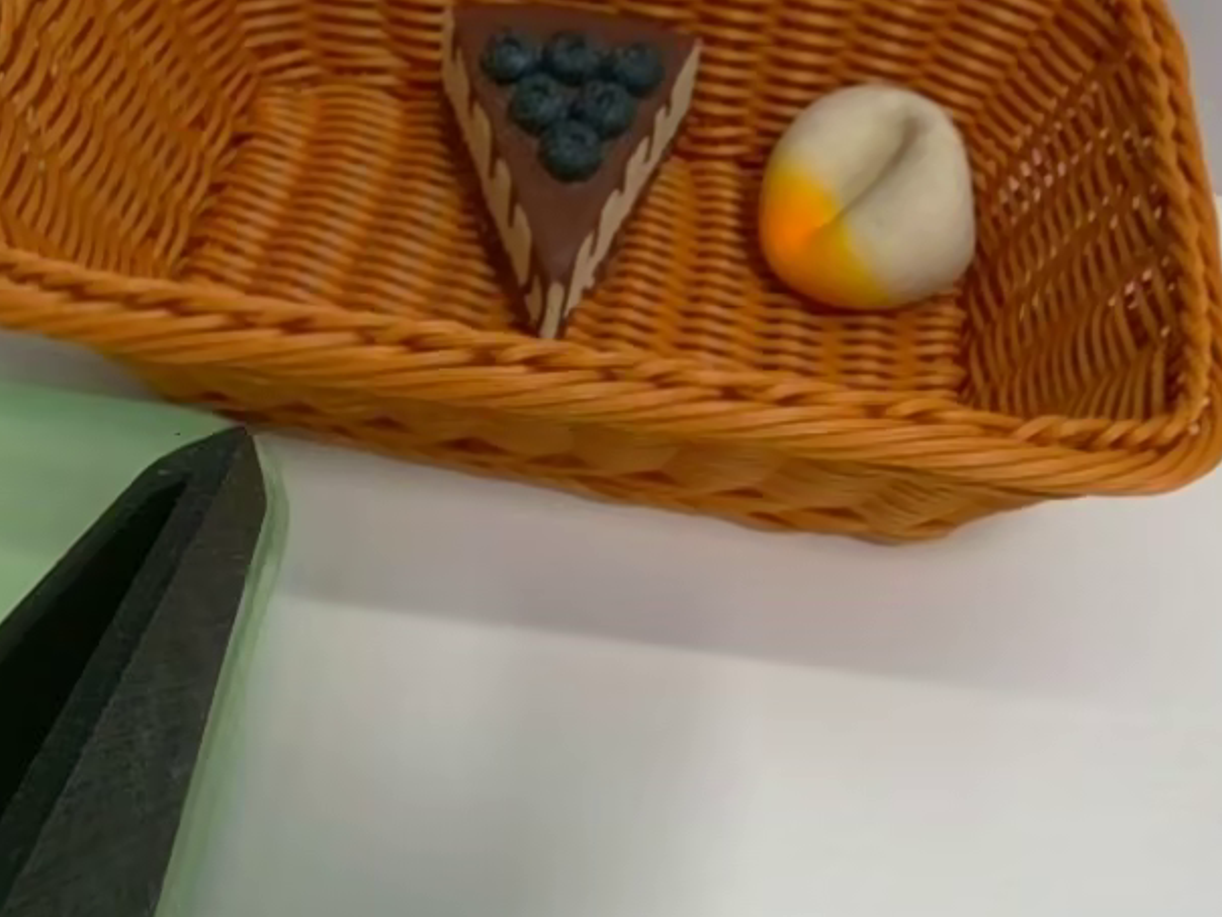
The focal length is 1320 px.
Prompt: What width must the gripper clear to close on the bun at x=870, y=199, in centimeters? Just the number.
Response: 5.9

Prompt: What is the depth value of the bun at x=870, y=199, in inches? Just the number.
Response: 14.4

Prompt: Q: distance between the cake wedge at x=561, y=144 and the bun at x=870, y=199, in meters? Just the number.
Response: 0.089

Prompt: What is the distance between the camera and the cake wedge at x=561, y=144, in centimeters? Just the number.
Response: 33.7

